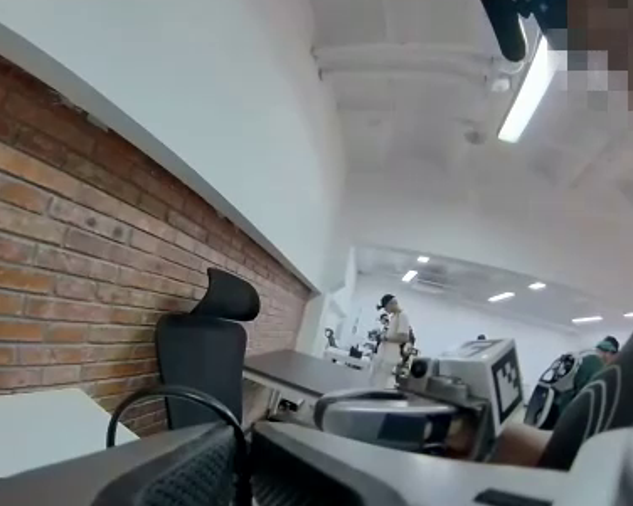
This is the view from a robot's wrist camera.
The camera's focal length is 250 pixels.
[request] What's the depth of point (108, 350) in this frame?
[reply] 0.529 metres.
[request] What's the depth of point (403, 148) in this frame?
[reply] 2.950 metres.
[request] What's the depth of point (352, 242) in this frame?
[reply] 3.093 metres.
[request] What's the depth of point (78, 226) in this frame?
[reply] 0.443 metres.
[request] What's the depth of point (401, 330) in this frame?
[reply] 3.000 metres.
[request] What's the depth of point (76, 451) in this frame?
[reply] 0.228 metres.
